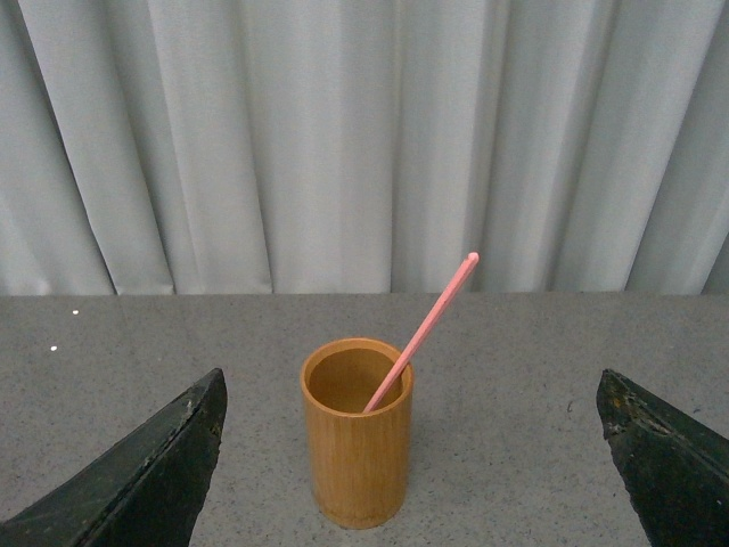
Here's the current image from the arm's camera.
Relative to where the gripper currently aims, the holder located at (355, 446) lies 0.6 in to the left and 7.1 in down.
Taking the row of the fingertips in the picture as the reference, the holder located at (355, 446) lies below it.
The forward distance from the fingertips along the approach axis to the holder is 5.2 in.
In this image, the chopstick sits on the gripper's right.
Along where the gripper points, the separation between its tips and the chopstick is 6.9 in.
